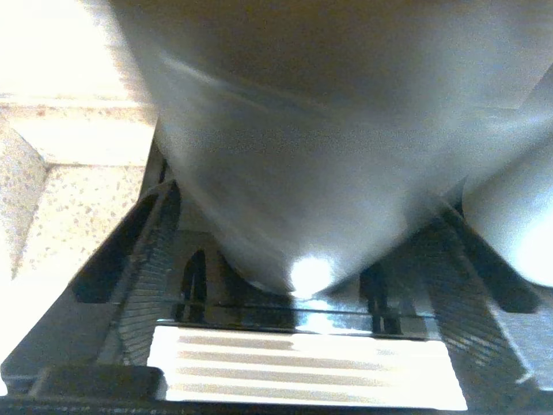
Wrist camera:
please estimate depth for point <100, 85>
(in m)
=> 0.189 m.
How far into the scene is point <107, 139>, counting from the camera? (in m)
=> 0.216 m.
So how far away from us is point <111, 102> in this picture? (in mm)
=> 197 mm.
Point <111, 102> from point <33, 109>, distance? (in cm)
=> 4.5 cm.
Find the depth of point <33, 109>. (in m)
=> 0.199 m.
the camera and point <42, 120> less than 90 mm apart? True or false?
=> False.
